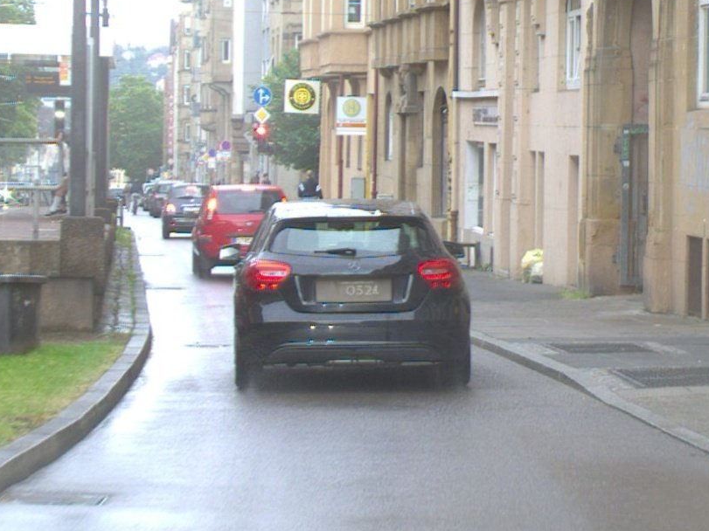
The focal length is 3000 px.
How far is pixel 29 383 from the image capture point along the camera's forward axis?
21504mm

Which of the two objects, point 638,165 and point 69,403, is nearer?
point 69,403

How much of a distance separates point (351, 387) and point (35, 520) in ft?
27.0

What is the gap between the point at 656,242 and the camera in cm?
3805

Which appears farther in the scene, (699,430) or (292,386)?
(292,386)

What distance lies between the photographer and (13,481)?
14.3 metres

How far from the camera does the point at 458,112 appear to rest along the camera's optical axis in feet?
196

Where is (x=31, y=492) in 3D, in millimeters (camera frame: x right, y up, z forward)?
(-1576, -1099, 14627)

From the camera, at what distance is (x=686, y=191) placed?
33.6m

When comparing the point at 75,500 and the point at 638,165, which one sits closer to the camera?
the point at 75,500

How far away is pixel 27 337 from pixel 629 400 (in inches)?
226

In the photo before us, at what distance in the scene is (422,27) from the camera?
64.5 m

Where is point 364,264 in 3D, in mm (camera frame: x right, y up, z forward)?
(72, 9, 21602)

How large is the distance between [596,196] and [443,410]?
67.4 ft

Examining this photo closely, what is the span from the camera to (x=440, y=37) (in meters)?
60.7

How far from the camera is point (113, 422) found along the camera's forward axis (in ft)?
60.4

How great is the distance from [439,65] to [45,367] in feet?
126

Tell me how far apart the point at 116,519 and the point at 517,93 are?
118 feet

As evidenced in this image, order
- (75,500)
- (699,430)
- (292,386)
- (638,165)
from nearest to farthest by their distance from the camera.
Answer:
1. (75,500)
2. (699,430)
3. (292,386)
4. (638,165)

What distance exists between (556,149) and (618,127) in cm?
726

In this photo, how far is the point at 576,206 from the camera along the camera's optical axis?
4301 cm

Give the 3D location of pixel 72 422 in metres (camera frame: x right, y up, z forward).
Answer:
(-1.73, -0.96, 18.40)

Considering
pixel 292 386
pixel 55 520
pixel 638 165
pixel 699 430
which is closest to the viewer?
pixel 55 520
